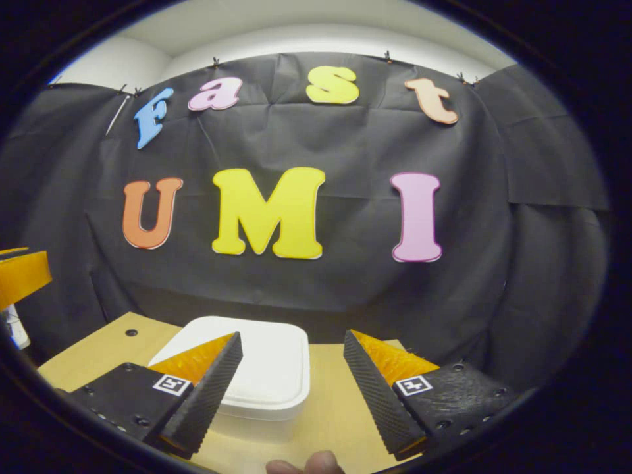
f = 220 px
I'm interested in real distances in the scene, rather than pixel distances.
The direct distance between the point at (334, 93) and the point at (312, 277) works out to 29 in.
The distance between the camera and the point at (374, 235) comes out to 24 in.
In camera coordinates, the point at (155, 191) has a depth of 24 in.
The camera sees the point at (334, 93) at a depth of 24 in.
